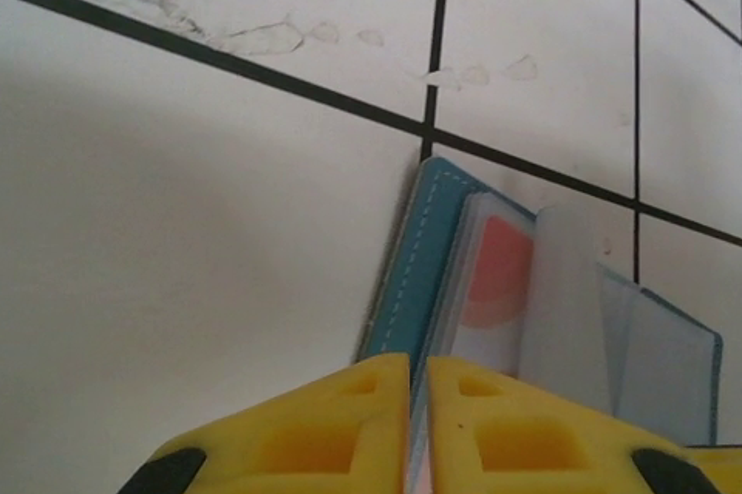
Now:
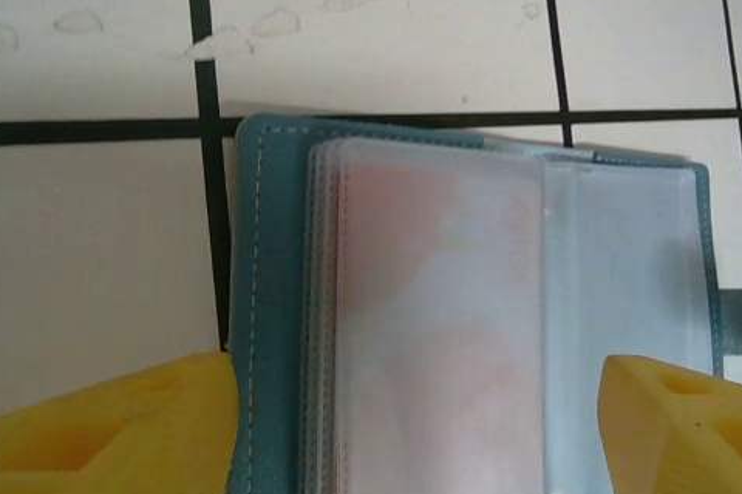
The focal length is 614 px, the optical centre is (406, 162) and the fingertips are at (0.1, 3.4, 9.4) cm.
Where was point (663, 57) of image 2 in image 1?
[704, 185]
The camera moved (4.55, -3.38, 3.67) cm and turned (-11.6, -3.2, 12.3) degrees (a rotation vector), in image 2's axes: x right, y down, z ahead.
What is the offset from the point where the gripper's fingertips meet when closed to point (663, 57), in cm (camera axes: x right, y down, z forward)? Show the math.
In image 1: (704, 185)
Lens distortion: small
Without the rotation = (704, 185) rotated by (11.6, 3.2, -12.3) degrees = (740, -12)
Shift in x = 740 - 663 = 77 px
Pixels from centre = 740 - 406 = 334 px
Depth = (focal length · move right - pixels from centre · move ahead) / shift = (614 · 4.55 - 334 · 3.67) / 77 = (2793.7 - 1225.78) / 77 = 1567.92 / 77 = 20.4 cm
Right of the camera = (x - centre x) · depth / focal length = (663 - 406) · 20.4 / 614 = 8.5 cm
Down from the camera = (y - centre y) · depth / focal length = (57 - 162) · 20.4 / 614 = -3.5 cm
From the fingertips = (right, down, depth) - fingertips = (8.5, -3.5, 20.4) - (0.1, 3.4, 9.4) = (8.4, -6.9, 11.0) cm
Between the fingers? no
